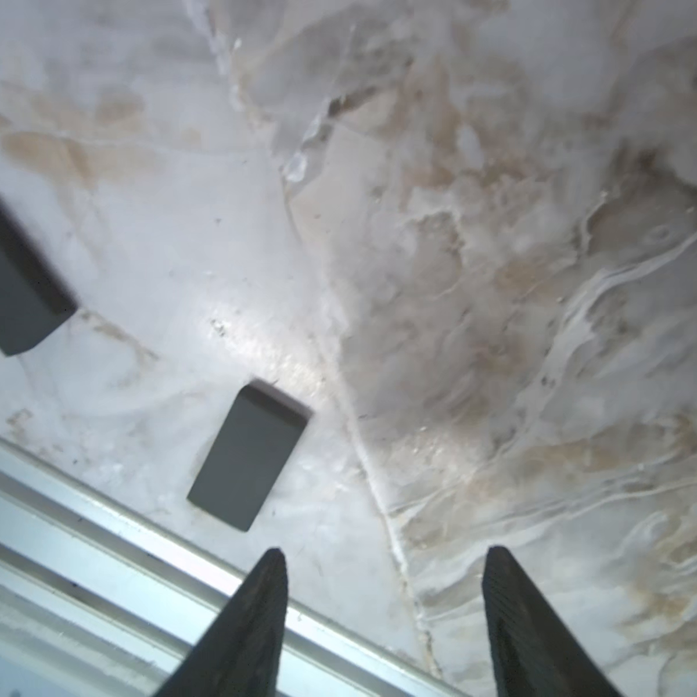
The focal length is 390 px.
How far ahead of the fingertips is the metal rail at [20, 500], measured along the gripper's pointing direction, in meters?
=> 0.048
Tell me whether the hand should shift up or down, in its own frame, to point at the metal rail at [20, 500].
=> down
